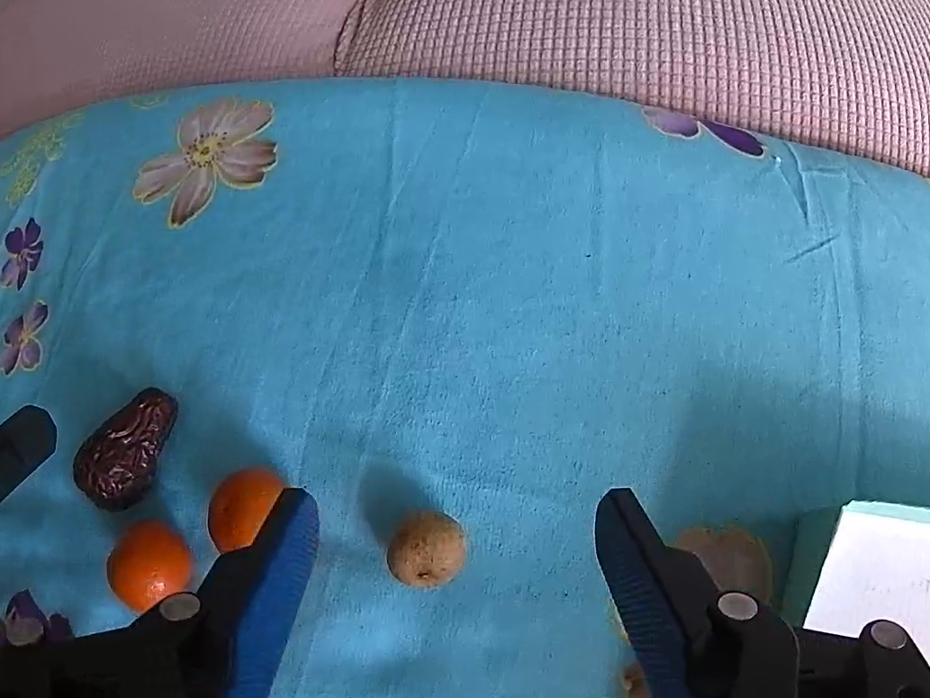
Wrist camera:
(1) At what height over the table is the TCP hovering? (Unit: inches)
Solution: around 2.1 inches
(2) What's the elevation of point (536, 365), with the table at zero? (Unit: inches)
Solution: around 0.0 inches
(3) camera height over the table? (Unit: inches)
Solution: around 7.3 inches
